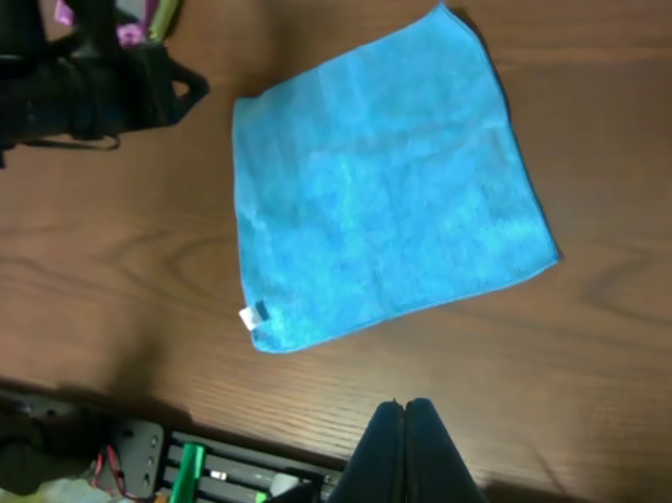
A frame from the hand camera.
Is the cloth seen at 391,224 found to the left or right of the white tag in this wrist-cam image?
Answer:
right
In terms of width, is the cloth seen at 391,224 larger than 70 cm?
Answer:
nope
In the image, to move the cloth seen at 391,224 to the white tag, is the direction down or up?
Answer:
down
